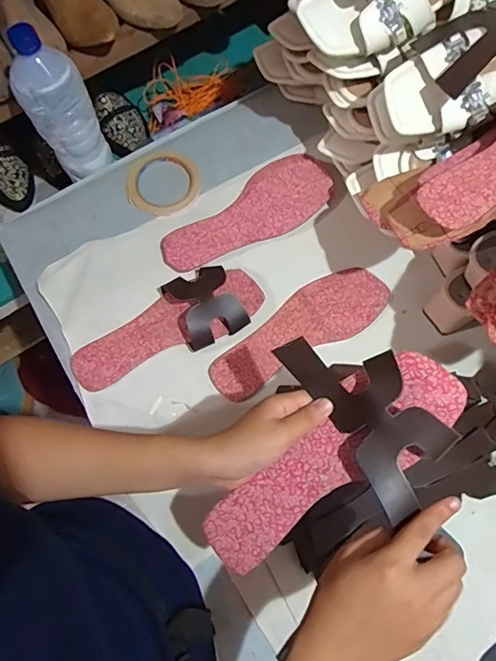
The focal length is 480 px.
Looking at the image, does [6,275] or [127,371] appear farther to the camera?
[6,275]

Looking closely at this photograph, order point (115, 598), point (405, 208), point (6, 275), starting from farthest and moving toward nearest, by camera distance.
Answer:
point (6, 275) → point (405, 208) → point (115, 598)

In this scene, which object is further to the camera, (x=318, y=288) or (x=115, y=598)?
(x=318, y=288)

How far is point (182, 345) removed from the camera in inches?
23.32

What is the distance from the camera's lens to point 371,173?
59.6 centimetres

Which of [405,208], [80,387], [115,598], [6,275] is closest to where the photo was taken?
[115,598]

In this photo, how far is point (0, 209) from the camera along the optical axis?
0.843 m

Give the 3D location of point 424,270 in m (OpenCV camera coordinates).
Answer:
(0.224, -0.076, 0.613)

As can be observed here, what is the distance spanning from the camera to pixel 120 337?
1.954ft

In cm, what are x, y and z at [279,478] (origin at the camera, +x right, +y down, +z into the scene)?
(2.6, 12.5, 41.0)

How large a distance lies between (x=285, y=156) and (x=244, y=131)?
76 mm

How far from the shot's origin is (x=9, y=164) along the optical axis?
82.6cm

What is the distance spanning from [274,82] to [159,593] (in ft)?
2.139

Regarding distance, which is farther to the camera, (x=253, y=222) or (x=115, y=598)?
(x=253, y=222)

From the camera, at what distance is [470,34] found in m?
0.481

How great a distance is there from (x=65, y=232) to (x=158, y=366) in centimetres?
23.3

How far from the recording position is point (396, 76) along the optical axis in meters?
0.501

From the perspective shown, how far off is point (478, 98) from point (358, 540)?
42.5cm

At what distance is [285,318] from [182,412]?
0.554ft

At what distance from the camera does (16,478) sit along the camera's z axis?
1.231ft

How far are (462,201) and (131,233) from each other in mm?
409

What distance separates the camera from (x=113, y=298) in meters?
0.614

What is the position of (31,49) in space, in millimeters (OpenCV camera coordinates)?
(-253, -329, 569)
